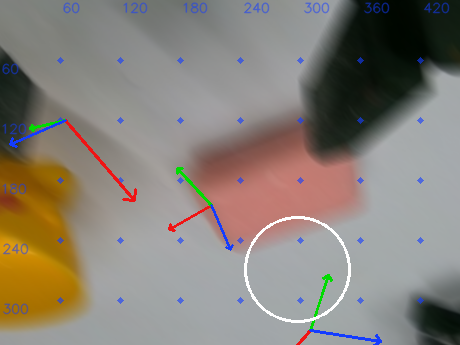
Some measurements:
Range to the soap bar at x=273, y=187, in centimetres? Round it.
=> 16
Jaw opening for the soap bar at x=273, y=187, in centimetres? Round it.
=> 8
